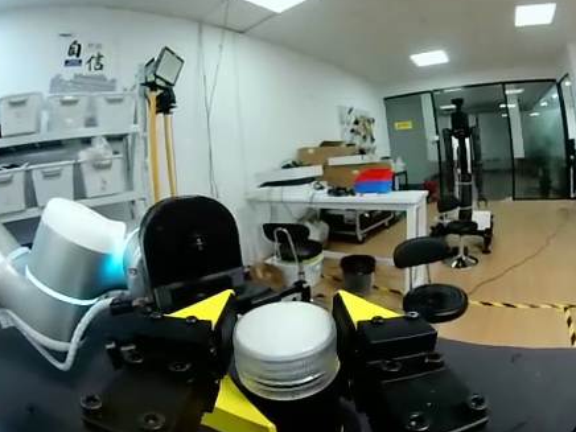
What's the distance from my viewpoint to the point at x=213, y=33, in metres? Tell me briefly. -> 2.35 m, roughly.
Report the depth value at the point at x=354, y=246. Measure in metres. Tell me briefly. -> Roughly 3.04 m.
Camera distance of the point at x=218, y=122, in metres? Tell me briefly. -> Roughly 2.50 m from the viewpoint.
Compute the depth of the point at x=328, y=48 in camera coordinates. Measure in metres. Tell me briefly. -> About 3.25 m.
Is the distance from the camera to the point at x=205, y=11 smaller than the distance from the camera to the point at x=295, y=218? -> Yes.
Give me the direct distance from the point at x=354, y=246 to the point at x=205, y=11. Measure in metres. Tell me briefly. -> 2.92 m
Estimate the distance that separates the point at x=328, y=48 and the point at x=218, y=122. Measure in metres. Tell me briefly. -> Approximately 1.98 m.
